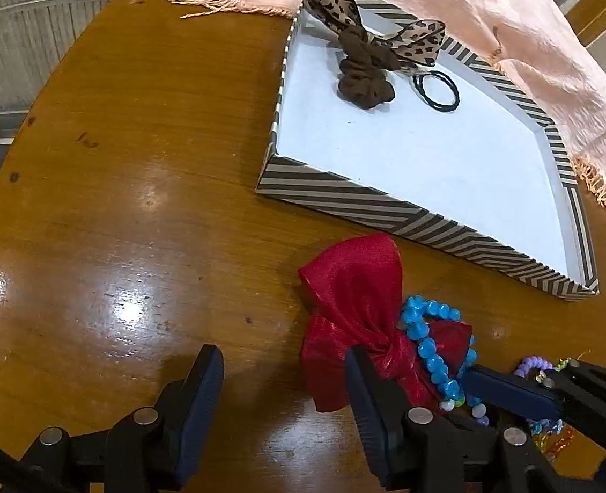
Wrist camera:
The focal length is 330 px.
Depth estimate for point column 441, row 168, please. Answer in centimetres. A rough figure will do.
23 centimetres

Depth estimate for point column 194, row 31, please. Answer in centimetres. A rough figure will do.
20 centimetres

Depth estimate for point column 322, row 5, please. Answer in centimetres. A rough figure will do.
19 centimetres

